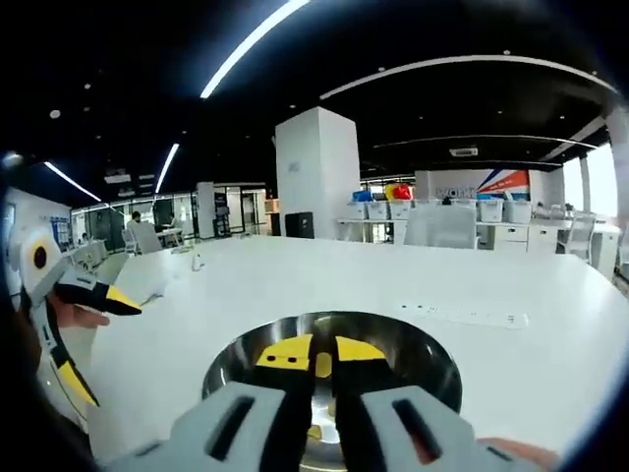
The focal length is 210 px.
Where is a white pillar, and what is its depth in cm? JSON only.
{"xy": [315, 143], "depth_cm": 272.2}
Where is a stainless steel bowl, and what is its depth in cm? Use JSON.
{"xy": [416, 356], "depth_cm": 15.3}
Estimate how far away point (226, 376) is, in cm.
13.4
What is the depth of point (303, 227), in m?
2.769
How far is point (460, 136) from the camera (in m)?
3.448
